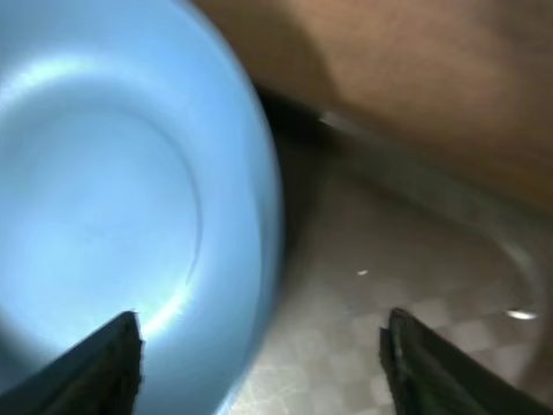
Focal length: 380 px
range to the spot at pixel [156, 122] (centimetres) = 16.8
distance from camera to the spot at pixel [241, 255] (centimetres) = 15.9
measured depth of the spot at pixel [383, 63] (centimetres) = 16.2
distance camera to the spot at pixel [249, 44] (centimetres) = 17.0
